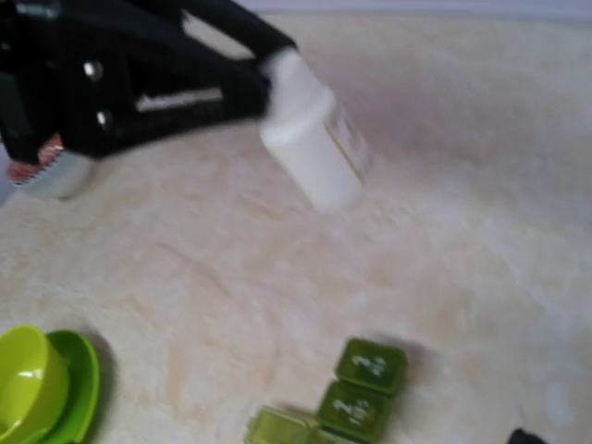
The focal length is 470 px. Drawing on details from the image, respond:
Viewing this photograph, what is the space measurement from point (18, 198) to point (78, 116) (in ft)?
2.105

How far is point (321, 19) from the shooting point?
63.5 centimetres

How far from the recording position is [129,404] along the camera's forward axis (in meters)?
0.359

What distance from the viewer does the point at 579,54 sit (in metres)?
0.395

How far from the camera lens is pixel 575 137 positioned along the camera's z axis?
342mm

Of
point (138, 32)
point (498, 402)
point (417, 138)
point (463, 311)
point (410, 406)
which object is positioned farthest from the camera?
point (417, 138)

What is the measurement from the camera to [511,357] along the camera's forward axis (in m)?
0.266

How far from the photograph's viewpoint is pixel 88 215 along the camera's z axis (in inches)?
22.31

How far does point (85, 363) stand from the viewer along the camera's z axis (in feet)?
1.285

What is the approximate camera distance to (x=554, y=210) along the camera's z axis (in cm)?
31.3

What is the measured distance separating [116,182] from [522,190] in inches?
18.64

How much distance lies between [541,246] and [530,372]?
9.1 cm

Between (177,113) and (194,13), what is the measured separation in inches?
1.72

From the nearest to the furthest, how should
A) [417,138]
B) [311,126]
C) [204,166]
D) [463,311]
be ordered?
[311,126]
[463,311]
[417,138]
[204,166]

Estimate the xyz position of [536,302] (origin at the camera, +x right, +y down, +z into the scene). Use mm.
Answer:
(157, 51, 280)

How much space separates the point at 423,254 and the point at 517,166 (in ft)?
0.353

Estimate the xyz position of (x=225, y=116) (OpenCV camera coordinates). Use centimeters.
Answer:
(-2.4, -3.8, 16.5)

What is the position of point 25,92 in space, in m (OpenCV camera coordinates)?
(-0.093, -0.046, 0.150)

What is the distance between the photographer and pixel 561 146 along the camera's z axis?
343mm

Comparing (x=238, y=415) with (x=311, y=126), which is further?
(x=238, y=415)

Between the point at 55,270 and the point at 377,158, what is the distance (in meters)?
0.388

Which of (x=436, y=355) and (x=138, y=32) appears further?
(x=436, y=355)

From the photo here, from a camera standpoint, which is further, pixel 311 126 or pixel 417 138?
pixel 417 138
